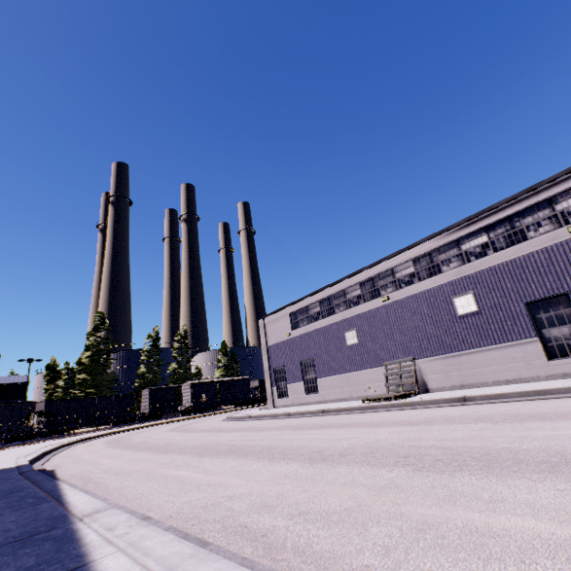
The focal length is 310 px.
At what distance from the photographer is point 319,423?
11.9 meters

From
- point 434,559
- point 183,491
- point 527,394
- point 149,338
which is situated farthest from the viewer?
point 149,338

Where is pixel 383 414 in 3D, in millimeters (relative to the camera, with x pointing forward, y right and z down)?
(11537, 3694, 4893)

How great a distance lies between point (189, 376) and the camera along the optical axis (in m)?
59.5

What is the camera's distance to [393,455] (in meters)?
5.14

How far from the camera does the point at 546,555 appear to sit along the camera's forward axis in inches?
76.5

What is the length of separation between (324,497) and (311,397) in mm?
19804

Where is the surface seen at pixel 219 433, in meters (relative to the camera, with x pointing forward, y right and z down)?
(14.15, -3.00, 6.79)

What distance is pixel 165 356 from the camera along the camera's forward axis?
62.6 metres

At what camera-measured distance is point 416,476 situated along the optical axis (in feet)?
12.8

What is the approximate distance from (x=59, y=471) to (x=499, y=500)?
1166cm

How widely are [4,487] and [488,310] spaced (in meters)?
17.2

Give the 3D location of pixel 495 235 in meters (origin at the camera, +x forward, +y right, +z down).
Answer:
(14.48, 9.88, -2.28)

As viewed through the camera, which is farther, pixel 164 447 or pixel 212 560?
pixel 164 447

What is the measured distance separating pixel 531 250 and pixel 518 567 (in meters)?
14.9

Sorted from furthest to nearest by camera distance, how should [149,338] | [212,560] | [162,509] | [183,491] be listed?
1. [149,338]
2. [183,491]
3. [162,509]
4. [212,560]

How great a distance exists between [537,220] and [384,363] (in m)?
10.1

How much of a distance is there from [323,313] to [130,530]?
67.2 ft

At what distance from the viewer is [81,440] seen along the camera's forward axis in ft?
75.2

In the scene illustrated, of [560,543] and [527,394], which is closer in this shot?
[560,543]

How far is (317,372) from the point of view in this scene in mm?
22371

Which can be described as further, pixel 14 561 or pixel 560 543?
pixel 14 561

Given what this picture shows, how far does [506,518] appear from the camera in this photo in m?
2.49
